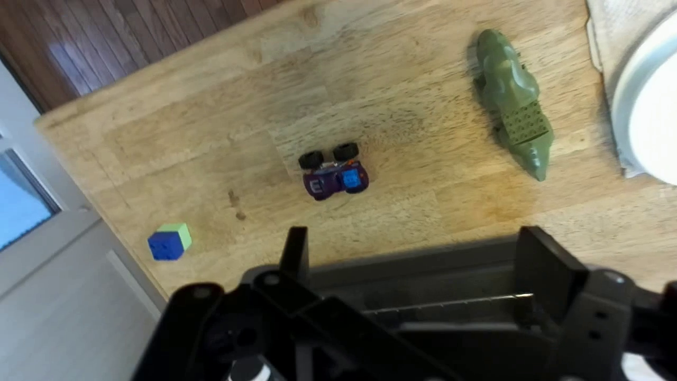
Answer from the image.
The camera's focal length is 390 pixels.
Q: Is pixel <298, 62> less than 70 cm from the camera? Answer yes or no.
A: Yes.
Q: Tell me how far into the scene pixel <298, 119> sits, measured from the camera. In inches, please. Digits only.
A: 16.8
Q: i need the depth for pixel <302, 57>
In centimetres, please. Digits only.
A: 39.5
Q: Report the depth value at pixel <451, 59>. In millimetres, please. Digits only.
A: 375
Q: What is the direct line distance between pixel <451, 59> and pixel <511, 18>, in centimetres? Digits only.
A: 6.0
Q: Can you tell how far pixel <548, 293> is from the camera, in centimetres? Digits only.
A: 13.5
